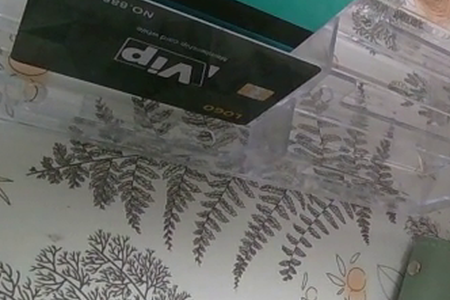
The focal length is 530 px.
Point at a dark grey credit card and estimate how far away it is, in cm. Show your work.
Pixel: (86, 30)
Edge pixels: (24, 10), (286, 95)
Apparent size = √((286 − 24)² + (95 − 10)²) = 275 px
True size ≈ 8.4 cm
Distance from the camera = focal length × true size / apparent size = 530 × 8.4 / 275 = 16.2 cm
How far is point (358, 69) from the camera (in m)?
0.252
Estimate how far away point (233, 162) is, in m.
0.209
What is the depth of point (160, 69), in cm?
17.2
